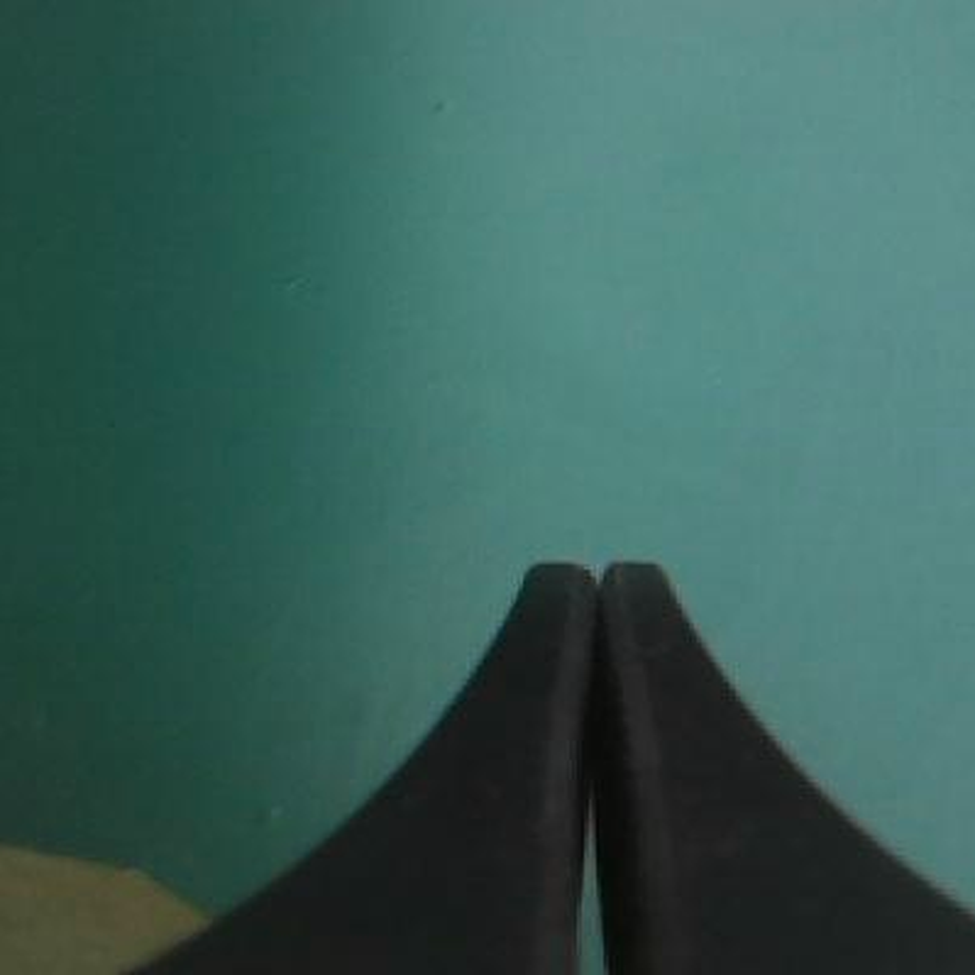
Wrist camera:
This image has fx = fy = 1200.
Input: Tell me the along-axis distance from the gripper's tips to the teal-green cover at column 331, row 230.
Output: Roughly 0.302 m.
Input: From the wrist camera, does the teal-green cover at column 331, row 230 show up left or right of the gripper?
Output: Left.
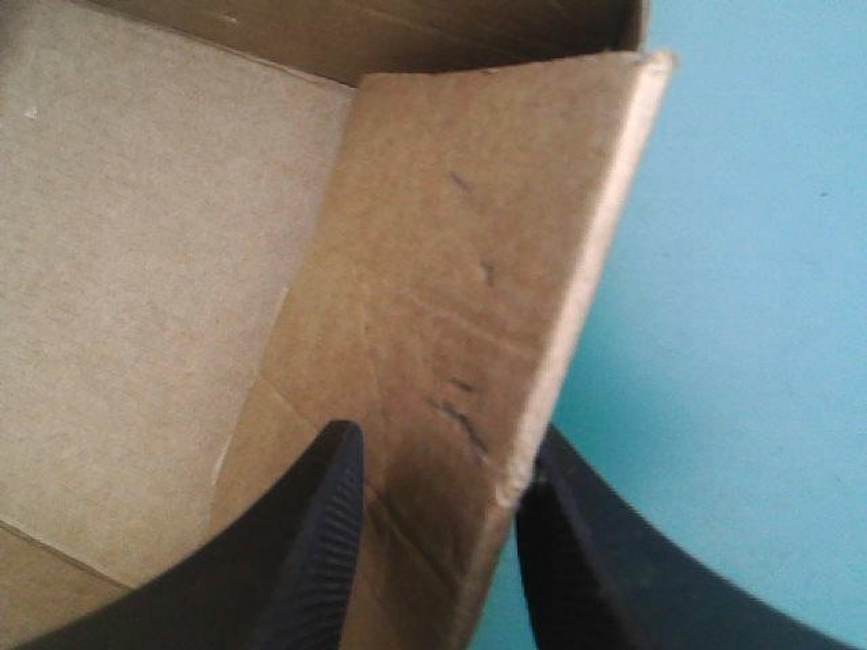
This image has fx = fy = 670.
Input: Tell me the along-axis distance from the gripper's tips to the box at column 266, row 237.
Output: Roughly 0.097 m.
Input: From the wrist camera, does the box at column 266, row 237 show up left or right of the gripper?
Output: Left.
